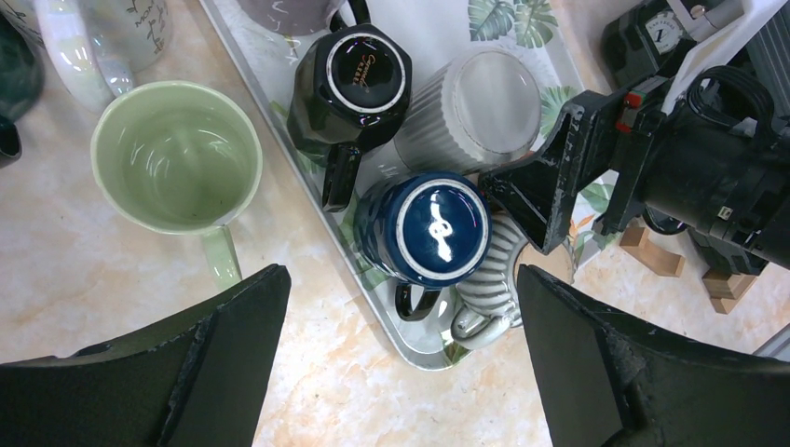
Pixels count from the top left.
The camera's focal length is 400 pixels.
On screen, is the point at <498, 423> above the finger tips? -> No.
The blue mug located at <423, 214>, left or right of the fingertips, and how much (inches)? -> For the blue mug located at <423, 214>: 0.6 in right.
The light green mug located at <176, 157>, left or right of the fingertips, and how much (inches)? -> For the light green mug located at <176, 157>: 6.6 in left.
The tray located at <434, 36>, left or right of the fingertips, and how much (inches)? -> For the tray located at <434, 36>: 1.2 in right.
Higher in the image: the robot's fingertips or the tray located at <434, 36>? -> The tray located at <434, 36> is higher in the image.
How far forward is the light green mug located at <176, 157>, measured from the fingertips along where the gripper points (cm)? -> Approximately 14.7 cm.
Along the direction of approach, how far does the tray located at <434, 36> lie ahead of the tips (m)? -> Still 0.292 m.
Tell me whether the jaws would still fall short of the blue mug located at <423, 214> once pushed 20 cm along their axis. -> No.
